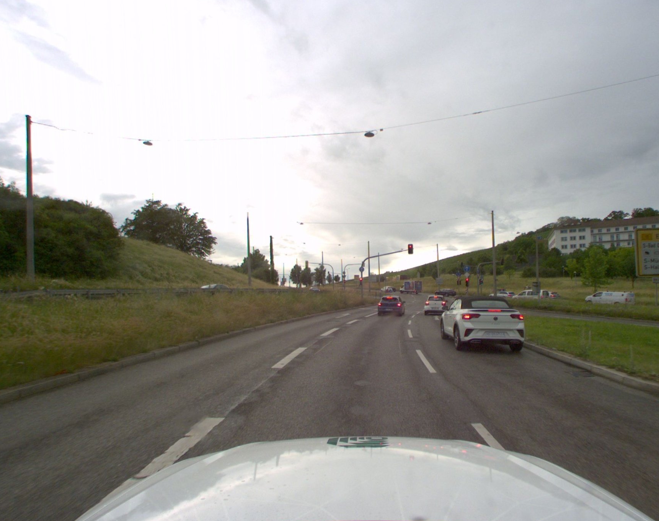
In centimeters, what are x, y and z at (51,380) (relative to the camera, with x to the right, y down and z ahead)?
(-463, 200, 634)

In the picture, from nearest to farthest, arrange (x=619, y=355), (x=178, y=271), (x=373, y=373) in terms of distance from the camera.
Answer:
(x=373, y=373) < (x=619, y=355) < (x=178, y=271)

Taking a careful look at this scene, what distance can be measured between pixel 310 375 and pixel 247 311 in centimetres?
1019

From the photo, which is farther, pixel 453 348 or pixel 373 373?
pixel 453 348

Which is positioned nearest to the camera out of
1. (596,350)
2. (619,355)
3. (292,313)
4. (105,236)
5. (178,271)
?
(619,355)

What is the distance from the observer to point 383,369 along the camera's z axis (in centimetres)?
736

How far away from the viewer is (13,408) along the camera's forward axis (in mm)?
5178

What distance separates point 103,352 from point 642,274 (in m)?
16.5

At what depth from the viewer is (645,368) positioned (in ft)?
20.5

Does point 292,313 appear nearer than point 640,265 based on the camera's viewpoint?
No

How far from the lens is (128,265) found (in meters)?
38.0

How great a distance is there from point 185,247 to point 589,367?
67807 mm

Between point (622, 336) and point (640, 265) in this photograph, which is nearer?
point (640, 265)

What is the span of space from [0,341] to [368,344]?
26.9 ft

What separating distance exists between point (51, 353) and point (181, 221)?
211 ft

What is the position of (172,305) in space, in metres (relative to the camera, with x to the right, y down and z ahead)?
(-5.56, 1.64, 13.55)

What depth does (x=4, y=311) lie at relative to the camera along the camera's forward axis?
883cm

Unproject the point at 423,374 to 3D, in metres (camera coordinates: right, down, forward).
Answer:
(1.80, 2.15, 6.83)

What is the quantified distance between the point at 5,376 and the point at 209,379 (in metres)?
3.01

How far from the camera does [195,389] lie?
6079 mm

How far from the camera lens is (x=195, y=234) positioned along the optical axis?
6932cm

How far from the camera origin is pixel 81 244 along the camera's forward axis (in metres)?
29.8

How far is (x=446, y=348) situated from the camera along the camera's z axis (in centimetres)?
993
